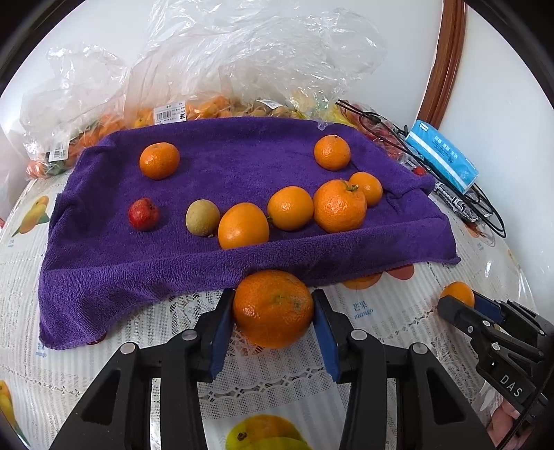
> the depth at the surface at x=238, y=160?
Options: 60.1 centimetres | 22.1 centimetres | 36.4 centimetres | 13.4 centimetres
22.1 centimetres
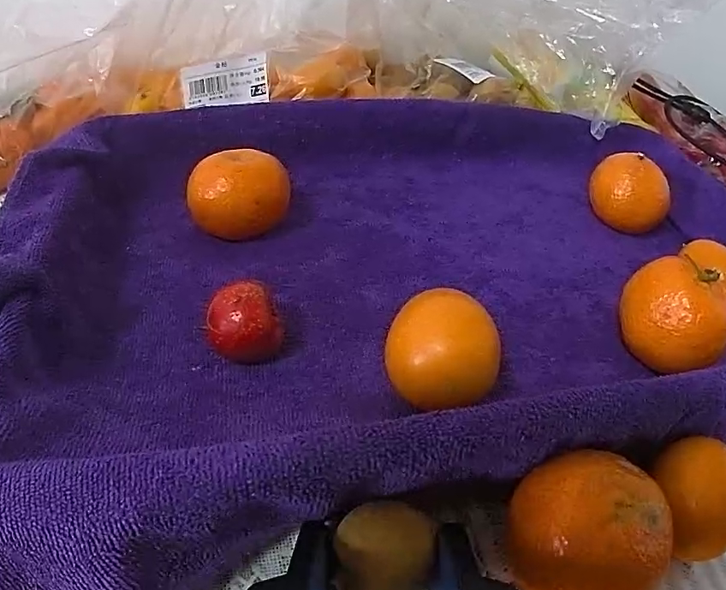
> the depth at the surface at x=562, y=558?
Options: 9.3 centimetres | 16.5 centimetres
9.3 centimetres
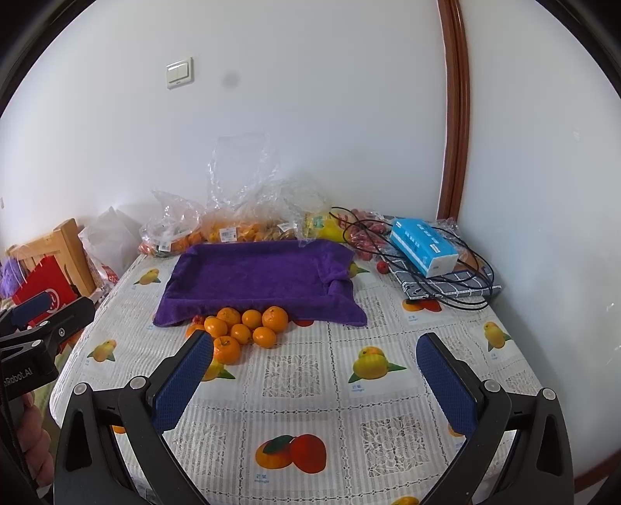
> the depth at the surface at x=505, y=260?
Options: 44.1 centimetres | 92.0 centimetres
44.1 centimetres
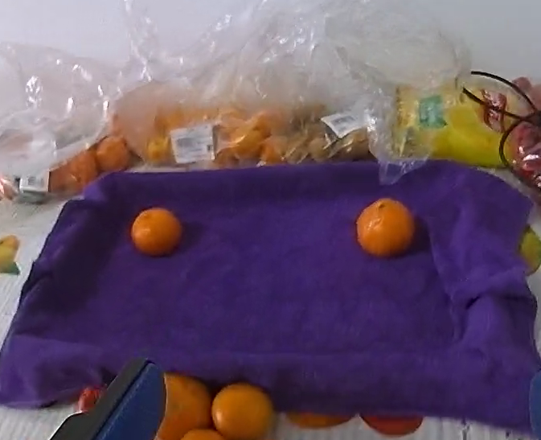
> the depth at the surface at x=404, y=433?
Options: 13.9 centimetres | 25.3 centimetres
25.3 centimetres
